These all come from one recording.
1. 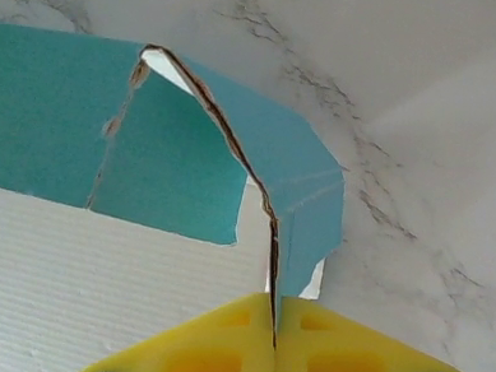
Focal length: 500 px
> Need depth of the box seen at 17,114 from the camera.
8 cm
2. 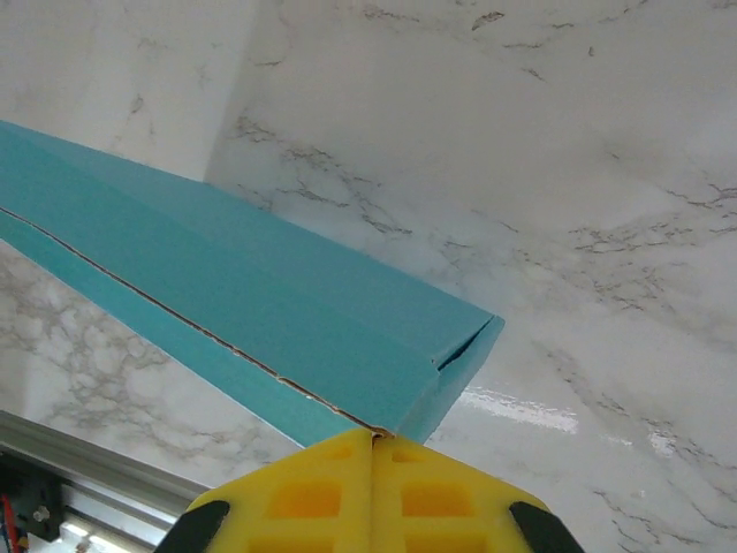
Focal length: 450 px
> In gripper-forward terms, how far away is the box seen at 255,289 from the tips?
4 cm
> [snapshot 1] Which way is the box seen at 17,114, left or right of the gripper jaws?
left
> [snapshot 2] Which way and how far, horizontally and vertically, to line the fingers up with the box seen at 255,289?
left 3 cm and up 2 cm
